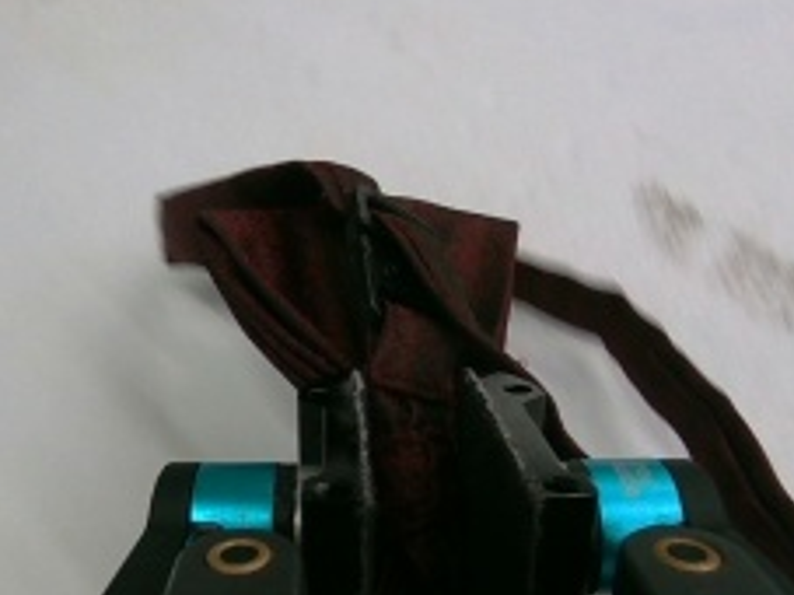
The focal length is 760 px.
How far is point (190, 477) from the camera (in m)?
0.084
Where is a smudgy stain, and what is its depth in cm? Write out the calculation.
Position in the image: (673, 222)
Endpoints: (633, 201), (696, 239)
Apparent span = √((696 - 633)² + (239 - 201)²) = 74 px
Actual span ≈ 1.9 cm
Depth = focal length · actual span / apparent span = 760 · 1.9 / 74 = 19.5 cm
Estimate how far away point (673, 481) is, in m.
0.082
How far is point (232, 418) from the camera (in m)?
0.161
